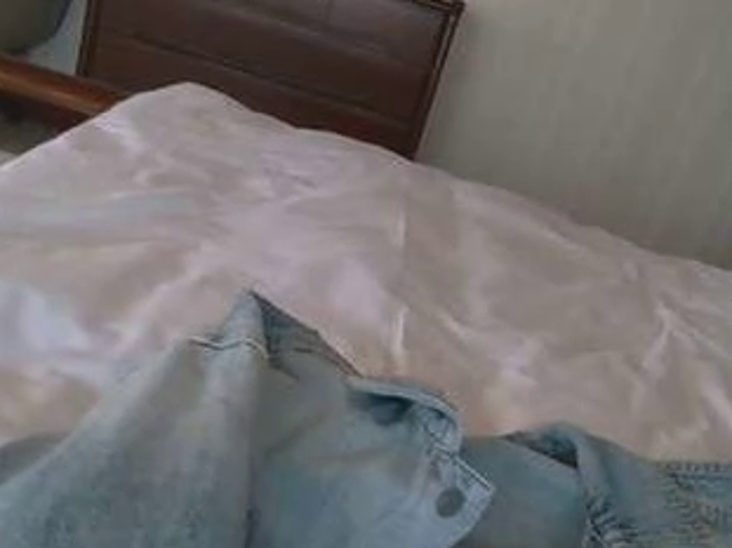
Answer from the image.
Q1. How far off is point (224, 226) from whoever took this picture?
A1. In camera coordinates, point (224, 226) has a depth of 101.8cm.

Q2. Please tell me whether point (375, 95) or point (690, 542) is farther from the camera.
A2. Ranking point (375, 95) and point (690, 542) by depth, the farther comes out as point (375, 95).

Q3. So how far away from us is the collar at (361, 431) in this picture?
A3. From the lens, the collar at (361, 431) is about 51.5cm away.

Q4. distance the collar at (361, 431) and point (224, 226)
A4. distance from the collar at (361, 431) to point (224, 226) is roughly 54.3cm

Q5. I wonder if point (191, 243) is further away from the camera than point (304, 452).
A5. yes

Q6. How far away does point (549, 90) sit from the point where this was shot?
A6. Along the camera's viewing axis, point (549, 90) is 361.6cm out.

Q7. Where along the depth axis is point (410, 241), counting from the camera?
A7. In this image, the depth of point (410, 241) is roughly 115.2cm.

